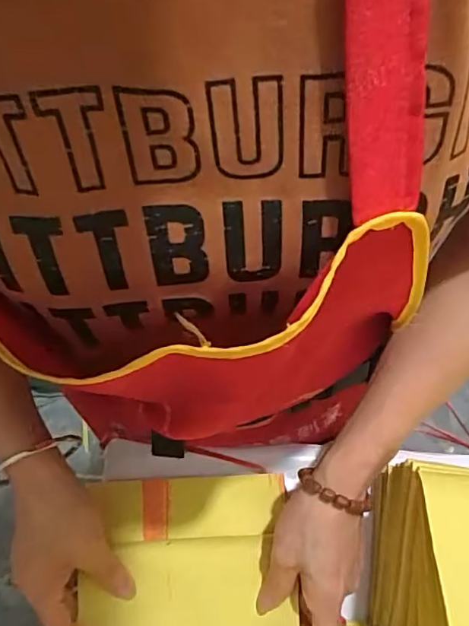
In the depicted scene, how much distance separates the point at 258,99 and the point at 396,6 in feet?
0.143

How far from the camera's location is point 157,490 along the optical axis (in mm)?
408

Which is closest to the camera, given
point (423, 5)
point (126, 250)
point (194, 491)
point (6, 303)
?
point (423, 5)

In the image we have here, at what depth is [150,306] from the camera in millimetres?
222

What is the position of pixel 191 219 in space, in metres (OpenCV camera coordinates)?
(-0.015, -0.031, 0.196)

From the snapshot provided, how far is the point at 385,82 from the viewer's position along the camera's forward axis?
6.51 inches

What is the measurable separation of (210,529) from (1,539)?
1110 millimetres

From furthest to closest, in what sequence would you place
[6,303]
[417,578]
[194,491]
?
1. [194,491]
2. [417,578]
3. [6,303]

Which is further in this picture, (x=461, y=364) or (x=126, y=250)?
(x=461, y=364)

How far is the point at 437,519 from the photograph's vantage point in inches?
11.18

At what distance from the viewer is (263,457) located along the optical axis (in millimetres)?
419

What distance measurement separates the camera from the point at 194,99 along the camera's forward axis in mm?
170

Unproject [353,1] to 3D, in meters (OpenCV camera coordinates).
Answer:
(0.032, -0.079, 0.153)

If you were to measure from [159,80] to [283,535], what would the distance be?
270 mm

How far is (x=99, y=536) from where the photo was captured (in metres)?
0.354

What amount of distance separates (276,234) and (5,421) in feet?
0.784

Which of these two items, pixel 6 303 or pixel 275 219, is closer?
pixel 275 219

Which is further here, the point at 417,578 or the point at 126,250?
the point at 417,578

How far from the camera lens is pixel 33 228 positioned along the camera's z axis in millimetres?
194

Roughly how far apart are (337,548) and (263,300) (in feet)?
0.611

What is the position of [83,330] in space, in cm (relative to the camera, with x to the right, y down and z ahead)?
(-6.4, 0.9, 23.4)

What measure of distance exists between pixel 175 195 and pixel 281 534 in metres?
0.235

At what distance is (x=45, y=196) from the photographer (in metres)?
0.186
